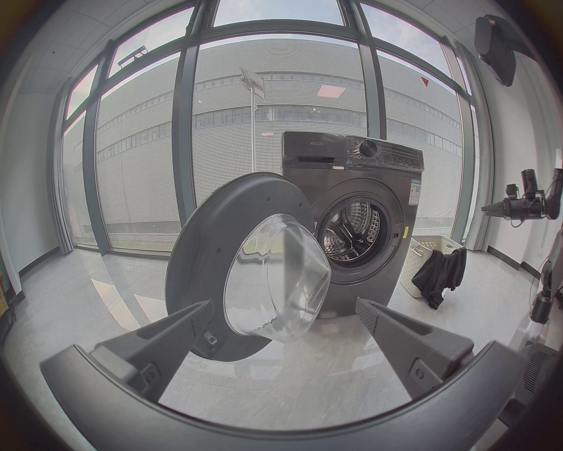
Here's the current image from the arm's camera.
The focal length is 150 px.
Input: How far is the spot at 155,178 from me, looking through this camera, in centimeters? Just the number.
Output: 106.0
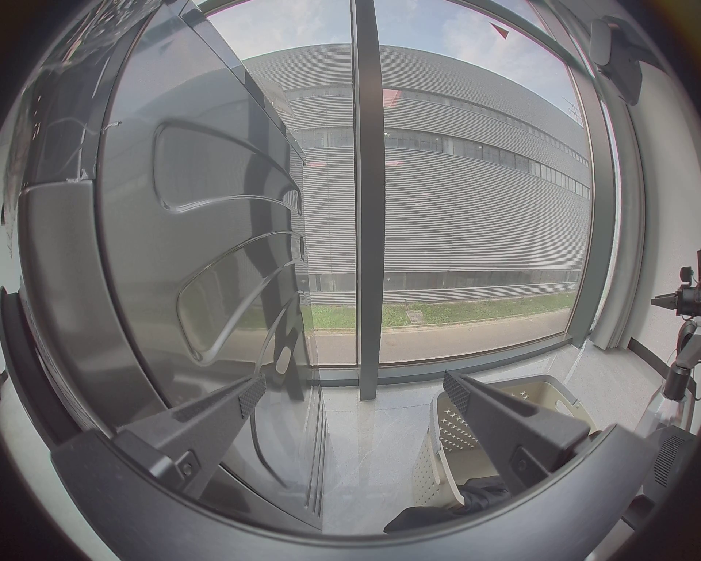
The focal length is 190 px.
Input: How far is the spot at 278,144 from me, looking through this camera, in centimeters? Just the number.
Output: 20.6
